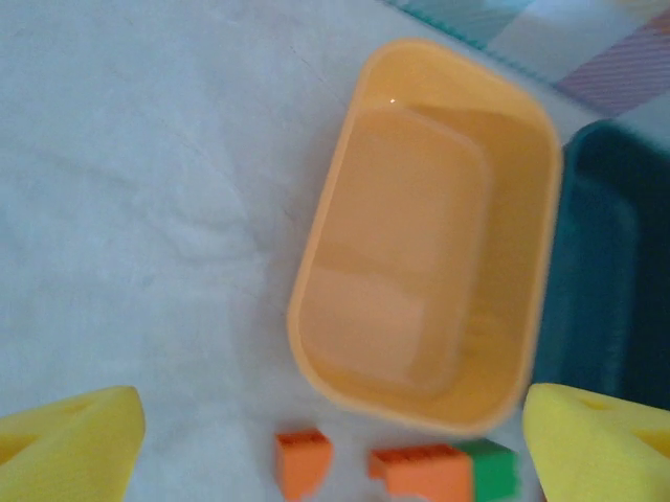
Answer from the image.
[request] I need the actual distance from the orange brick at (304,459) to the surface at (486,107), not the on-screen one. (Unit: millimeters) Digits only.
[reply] 282
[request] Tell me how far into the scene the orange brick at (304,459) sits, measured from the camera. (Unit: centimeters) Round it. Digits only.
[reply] 25
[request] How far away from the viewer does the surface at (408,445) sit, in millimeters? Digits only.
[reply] 303
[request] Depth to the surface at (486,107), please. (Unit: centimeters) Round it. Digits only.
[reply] 31
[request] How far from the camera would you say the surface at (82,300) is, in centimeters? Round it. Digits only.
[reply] 25
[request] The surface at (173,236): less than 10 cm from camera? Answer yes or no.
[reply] No.
